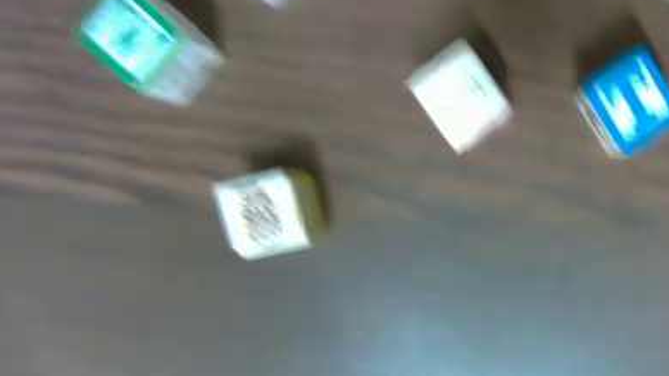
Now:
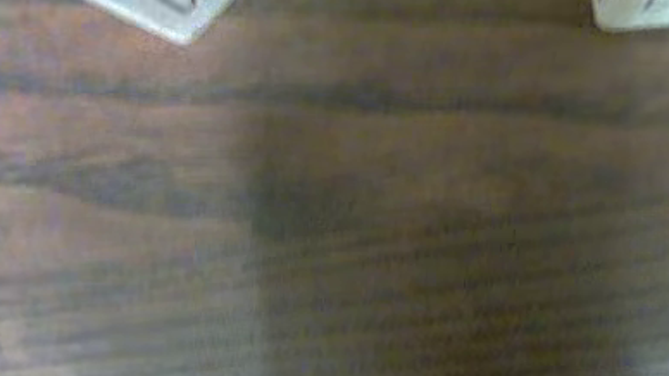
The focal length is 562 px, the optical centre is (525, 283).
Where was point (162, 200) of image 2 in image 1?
[586, 206]
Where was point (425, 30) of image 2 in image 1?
out of view
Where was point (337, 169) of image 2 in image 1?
[648, 205]
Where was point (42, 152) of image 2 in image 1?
[551, 182]
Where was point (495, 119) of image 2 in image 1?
out of view
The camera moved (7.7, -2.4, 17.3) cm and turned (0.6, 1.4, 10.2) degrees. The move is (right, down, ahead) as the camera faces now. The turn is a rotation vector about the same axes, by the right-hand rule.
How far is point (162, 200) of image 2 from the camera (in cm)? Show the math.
Same point in image 1: (586, 206)
Lens distortion: small
With the camera's turn undone = (586, 206) rotated by (-0.6, -1.4, -10.2) degrees = (558, 204)
Disparity in x = 558 - 162 = 396 px
Pixels from centre = 558 - 525 = 33 px
Depth = (focal length * move right - pixels from centre * move ahead) / disparity = (562 * 7.7 - 33 * 17.3) / 396 = (4327.4 - 570.9) / 396 = 3756.5 / 396 = 9.5 cm
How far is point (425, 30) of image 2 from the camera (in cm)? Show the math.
Same point in image 1: out of view, so can't triangulate
Depth: about 9.3 cm
